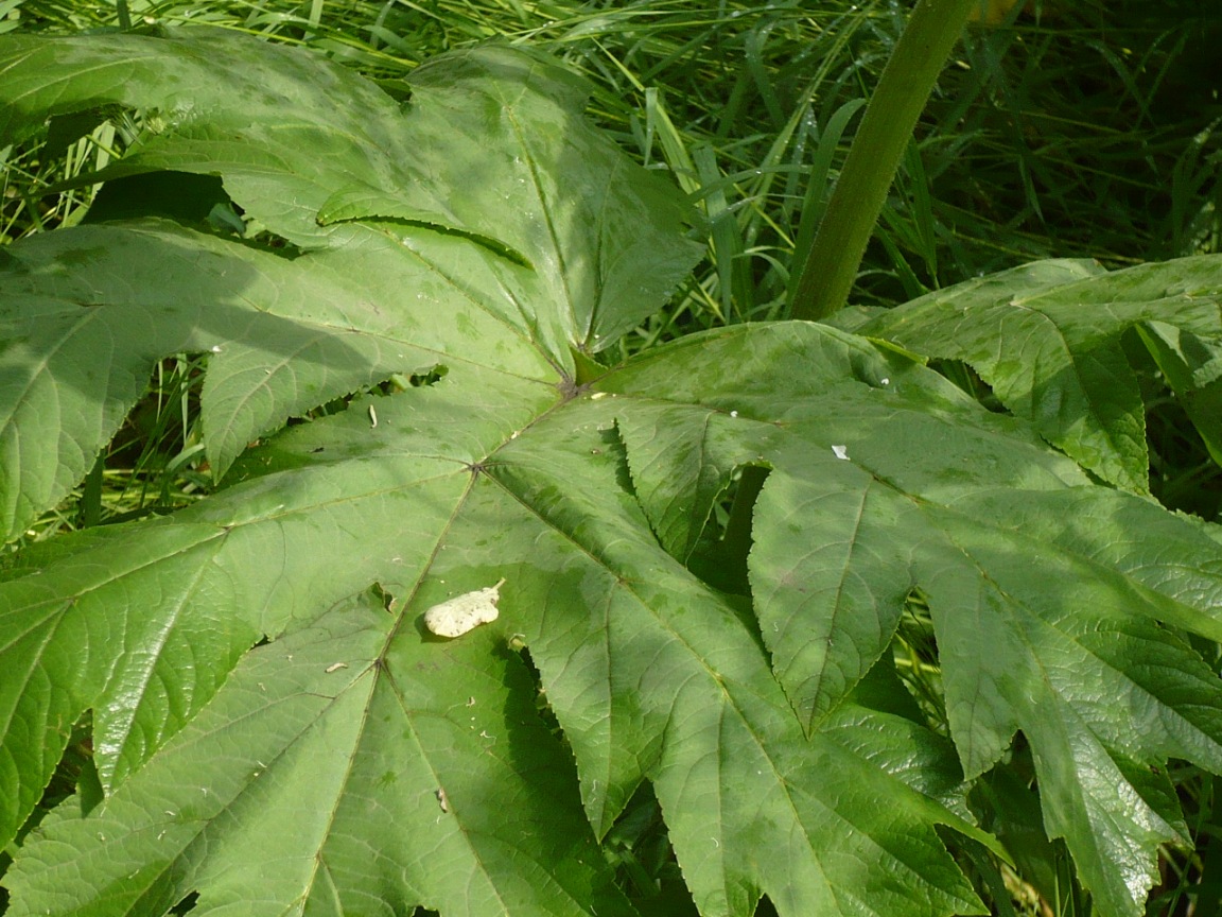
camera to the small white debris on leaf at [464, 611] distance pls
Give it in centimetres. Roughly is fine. 116 centimetres
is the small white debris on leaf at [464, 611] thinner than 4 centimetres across yes
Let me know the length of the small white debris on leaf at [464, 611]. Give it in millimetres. 50 millimetres
